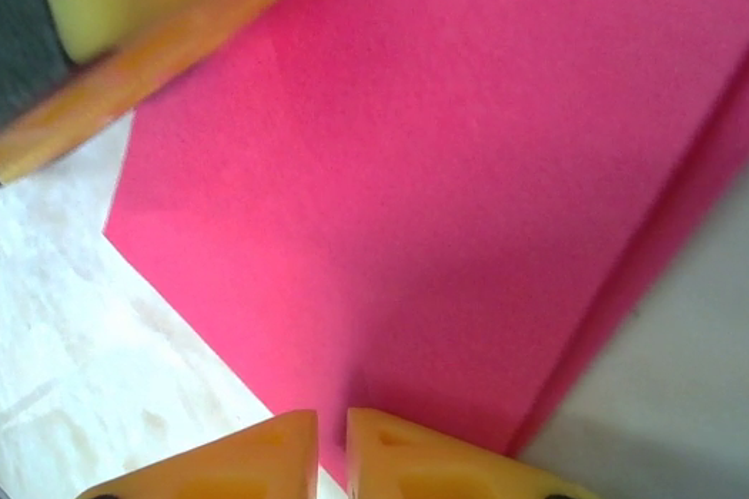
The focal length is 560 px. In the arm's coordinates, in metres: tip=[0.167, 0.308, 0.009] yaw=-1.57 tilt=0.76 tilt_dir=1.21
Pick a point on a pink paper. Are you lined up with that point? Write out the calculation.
Pink paper: pixel (387, 200)
Going straight down, the gripper lands at: (340, 433)
Offset right in the picture ≈ 0.010 m
Offset up in the picture ≈ 0.040 m
Picture right, in the arm's axes = (cos(yaw), sin(yaw)) = (cos(-1.57), sin(-1.57)) = (0.001, -1.000)
Picture up, in the arm's axes = (-sin(yaw), cos(yaw)) = (1.000, 0.001)
Move = offset right × picture right + offset up × picture up = 0.010 × (0.001, -1.000) + 0.040 × (1.000, 0.001) = (0.040, -0.010) m
Target = tip + move = (0.167, 0.308) + (0.040, -0.010) = (0.207, 0.298) m
Length of the move = √(0.040² + (-0.010)²) = 0.041 m
Lined up (within 0.02 m)? 0.041 ≥ 0.02, so no
